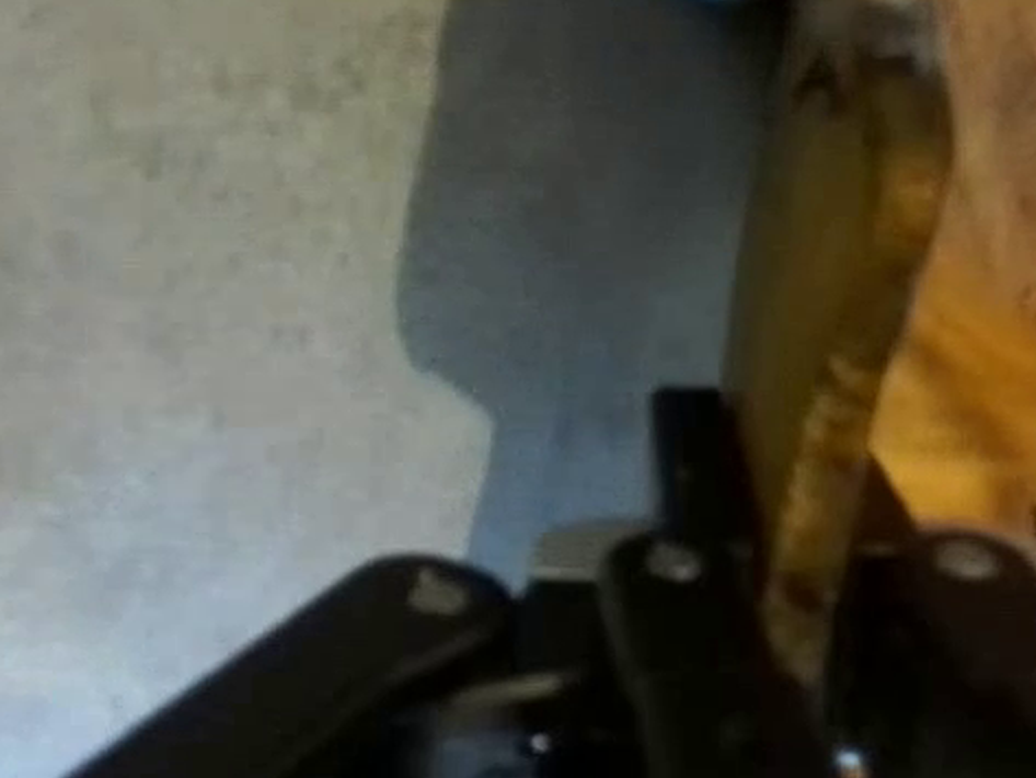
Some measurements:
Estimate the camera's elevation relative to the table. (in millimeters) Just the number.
101
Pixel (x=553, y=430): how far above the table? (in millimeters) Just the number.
0
